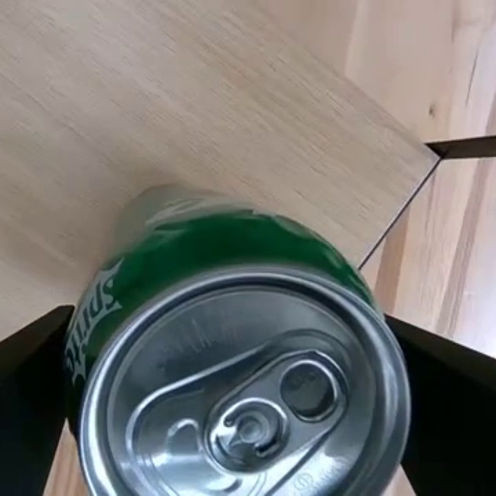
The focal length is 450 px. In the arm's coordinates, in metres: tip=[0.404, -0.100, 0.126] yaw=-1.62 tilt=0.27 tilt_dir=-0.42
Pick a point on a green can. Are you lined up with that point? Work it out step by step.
Green can: at (217, 276)
Spot straight below the gripper: (227, 324)
Offset right in the picture ≈ -0.010 m
Offset up in the picture ≈ 0.019 m
Picture right, in the arm's axes = (cos(yaw), sin(yaw)) = (cos(-1.62), sin(-1.62)) = (-0.049, -0.999)
Picture up, in the arm's axes = (-sin(yaw), cos(yaw)) = (0.999, -0.049)
Move = offset right * picture right + offset up * picture up = -0.010 * (-0.049, -0.999) + 0.019 * (0.999, -0.049) = (0.019, 0.009) m
New position = tip + move = (0.404, -0.100) + (0.019, 0.009) = (0.423, -0.091) m
Length of the move = sqrt(0.019^2 + 0.009^2) = 0.021 m
Lined up (within 0.02 m)? 0.021 >= 0.02, so no
